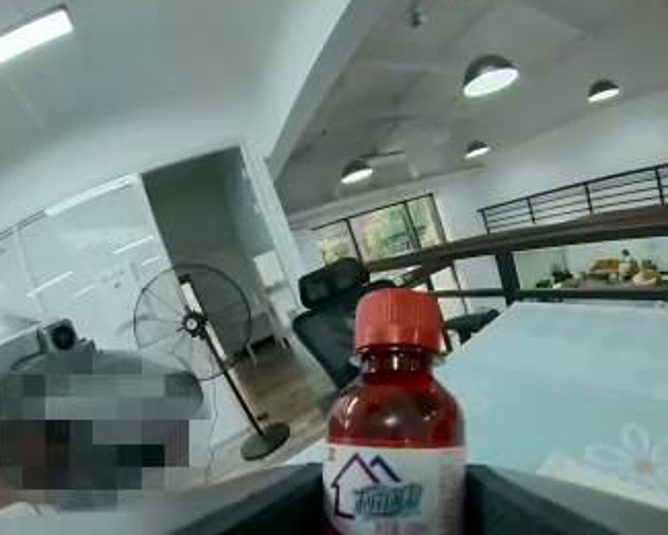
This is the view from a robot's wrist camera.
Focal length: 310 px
What's the range from the camera to the surface at x=638, y=175?

approximately 387 centimeters

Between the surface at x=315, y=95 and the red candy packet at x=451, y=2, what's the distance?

I'd need a view that shows the red candy packet, and this one doesn't.

How far is the surface at x=432, y=247 from where the picture was taken?

approximately 141 centimeters

Does this frame include the bottle?

yes

